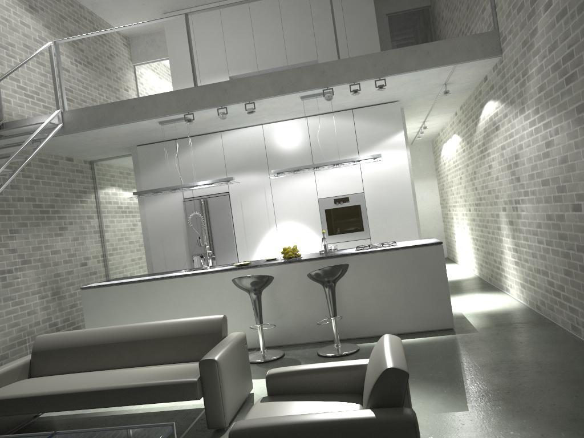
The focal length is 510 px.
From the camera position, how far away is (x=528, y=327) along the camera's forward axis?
525cm

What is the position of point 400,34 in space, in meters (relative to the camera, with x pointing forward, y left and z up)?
(10.41, -2.22, 3.80)

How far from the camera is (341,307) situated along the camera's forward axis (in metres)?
5.78

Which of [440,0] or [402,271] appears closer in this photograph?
[402,271]

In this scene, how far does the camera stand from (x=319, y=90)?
249 inches

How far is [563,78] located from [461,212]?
19.5 feet

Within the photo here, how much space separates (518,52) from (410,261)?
2466 millimetres

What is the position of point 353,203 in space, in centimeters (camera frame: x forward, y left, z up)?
(762, -92, 23)

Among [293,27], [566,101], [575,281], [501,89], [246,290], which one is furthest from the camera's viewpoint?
[293,27]

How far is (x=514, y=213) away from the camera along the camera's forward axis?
247 inches

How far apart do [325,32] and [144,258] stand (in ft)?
17.9

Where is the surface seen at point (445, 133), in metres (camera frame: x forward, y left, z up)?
(10.66, -3.23, 1.80)

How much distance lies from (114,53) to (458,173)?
7.37 metres

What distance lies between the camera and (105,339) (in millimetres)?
4424

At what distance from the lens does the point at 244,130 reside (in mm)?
7877

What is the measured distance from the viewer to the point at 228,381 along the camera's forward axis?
374cm

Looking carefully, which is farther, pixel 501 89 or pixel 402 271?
pixel 501 89

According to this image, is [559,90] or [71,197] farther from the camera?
[71,197]

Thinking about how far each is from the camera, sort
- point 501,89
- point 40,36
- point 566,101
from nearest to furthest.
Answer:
point 566,101, point 501,89, point 40,36

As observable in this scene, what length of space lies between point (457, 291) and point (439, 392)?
439cm

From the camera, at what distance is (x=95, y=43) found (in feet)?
32.0

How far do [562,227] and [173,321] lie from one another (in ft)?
12.0

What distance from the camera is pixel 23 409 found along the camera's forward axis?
148 inches
